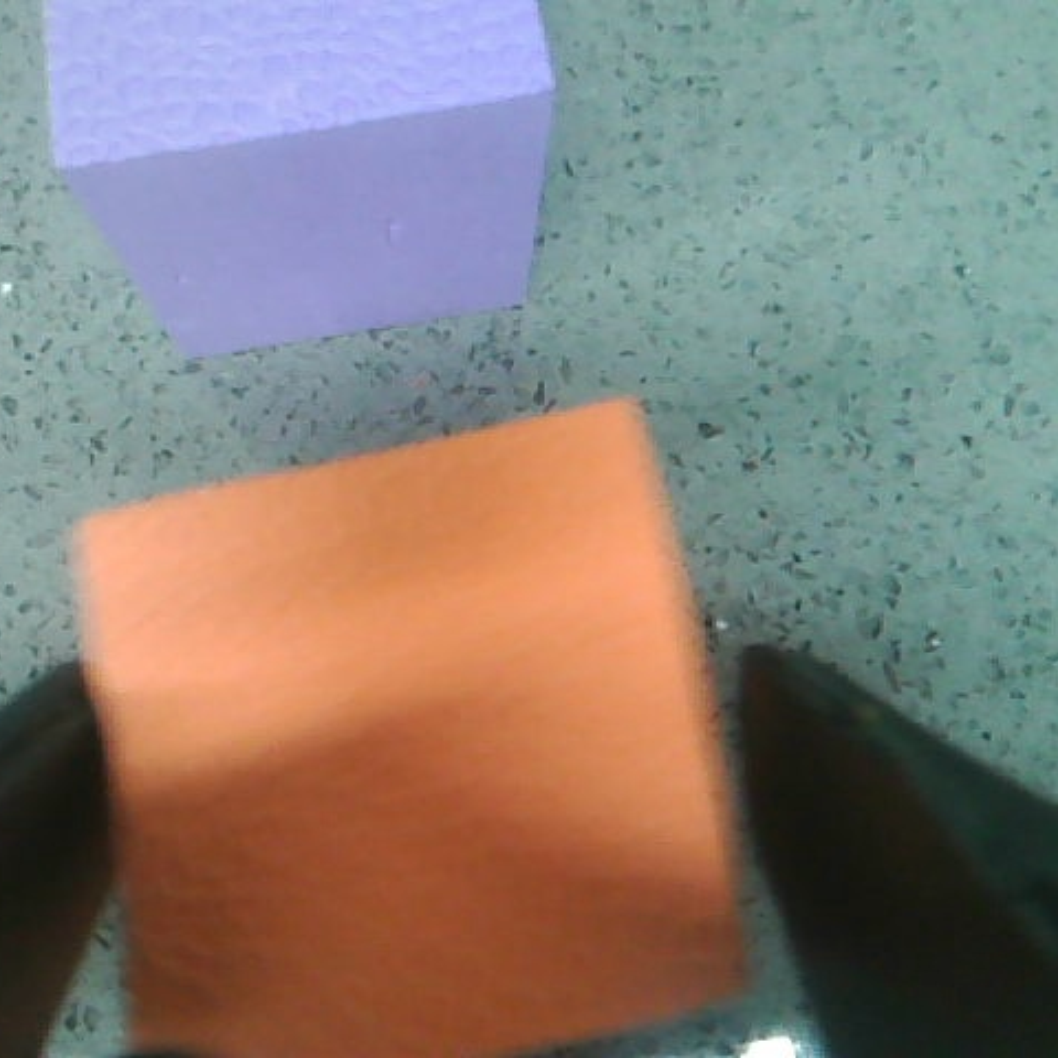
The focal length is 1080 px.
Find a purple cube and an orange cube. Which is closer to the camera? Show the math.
Purple cube: at (296, 166), depth ≈ 13.4 cm
Orange cube: at (404, 693), depth ≈ 10.7 cm
Compare the depths: 10.7 < 13.4
Answer: orange cube
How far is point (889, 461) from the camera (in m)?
0.176
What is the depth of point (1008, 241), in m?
0.187
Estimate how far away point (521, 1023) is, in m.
0.100
